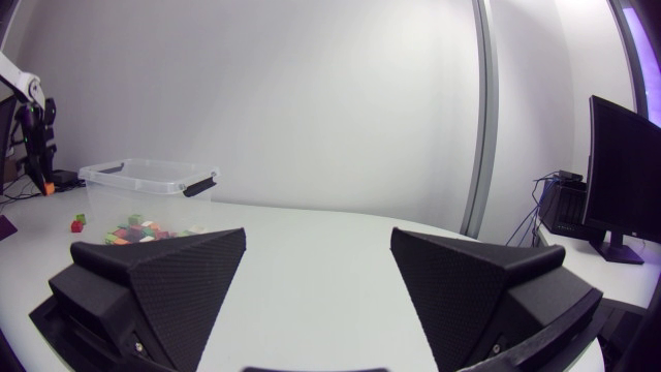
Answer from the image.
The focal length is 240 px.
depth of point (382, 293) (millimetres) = 362
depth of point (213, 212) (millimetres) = 674
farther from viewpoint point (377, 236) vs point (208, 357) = point (377, 236)
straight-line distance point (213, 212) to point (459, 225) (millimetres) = 981
